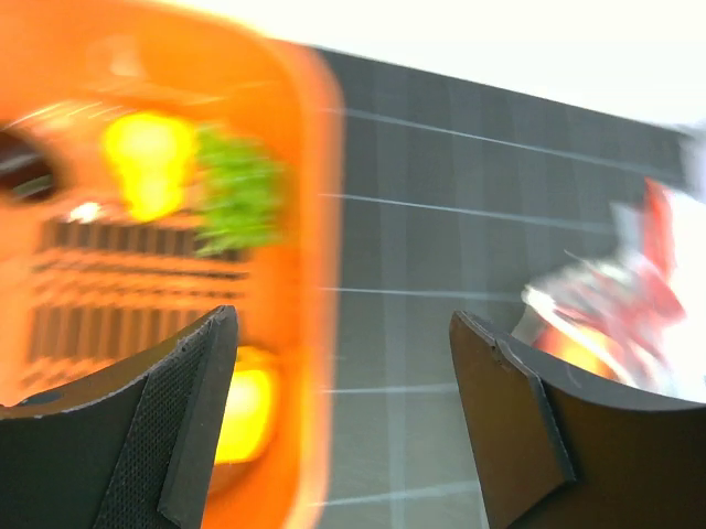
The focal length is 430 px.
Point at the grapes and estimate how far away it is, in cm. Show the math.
Position in the image: (237, 193)
Opposite edges: (239, 137), (241, 249)
Apparent size = √((241 - 239)² + (249 - 137)²) = 112 px
Real size ≈ 10.8 cm
Depth = focal length × real size / apparent size = 430 × 10.8 / 112 = 41.5 cm
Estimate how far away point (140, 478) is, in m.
0.080
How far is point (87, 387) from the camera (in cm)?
8.3
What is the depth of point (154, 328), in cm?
38.9
